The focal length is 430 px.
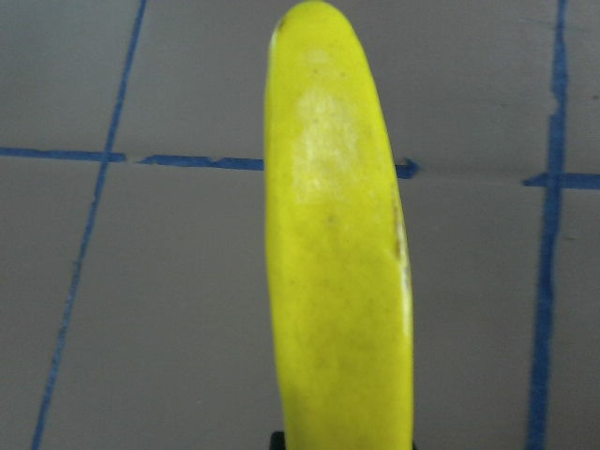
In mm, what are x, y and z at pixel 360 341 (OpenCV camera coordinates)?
(16, 31, 115)

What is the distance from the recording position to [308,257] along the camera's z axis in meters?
0.12

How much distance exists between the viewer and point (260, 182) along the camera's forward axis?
36.8cm

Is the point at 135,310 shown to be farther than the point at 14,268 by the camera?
No

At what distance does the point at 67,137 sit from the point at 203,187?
204mm

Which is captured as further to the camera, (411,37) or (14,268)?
(14,268)

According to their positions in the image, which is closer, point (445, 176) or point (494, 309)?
point (494, 309)

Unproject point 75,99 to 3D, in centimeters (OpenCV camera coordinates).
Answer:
(-25.5, -14.0, 49.0)

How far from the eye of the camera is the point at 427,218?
12.00 inches

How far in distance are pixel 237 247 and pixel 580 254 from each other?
24.4cm

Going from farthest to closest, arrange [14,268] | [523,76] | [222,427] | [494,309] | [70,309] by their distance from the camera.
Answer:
[14,268] > [70,309] > [222,427] > [523,76] > [494,309]

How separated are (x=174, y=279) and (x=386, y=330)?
29.7 cm

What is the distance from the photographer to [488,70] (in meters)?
0.31

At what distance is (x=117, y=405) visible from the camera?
377 mm

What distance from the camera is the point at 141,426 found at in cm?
36.3

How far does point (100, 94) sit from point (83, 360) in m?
0.28

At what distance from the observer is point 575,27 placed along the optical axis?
0.29 meters

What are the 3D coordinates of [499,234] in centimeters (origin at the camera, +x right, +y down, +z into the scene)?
(13.0, 0.7, 28.4)

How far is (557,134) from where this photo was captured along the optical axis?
283 millimetres

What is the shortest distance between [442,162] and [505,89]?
0.07 meters

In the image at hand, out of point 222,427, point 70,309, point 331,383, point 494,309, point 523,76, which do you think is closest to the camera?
point 331,383

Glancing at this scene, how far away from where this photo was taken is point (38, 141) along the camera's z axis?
0.50m

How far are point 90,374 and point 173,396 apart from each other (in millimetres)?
97
